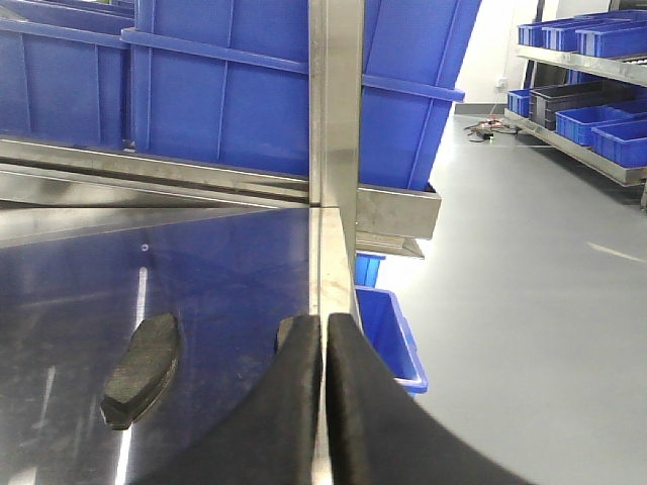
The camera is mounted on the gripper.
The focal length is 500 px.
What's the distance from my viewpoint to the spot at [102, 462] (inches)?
About 11.0 inches.
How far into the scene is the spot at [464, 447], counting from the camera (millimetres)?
About 70 millimetres.
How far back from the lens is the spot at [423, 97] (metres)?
About 0.682 metres.
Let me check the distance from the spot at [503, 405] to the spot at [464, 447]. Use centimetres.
About 150.7 centimetres.
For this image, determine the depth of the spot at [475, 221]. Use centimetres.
About 253.6 centimetres.
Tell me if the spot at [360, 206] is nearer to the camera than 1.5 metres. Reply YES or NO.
YES.
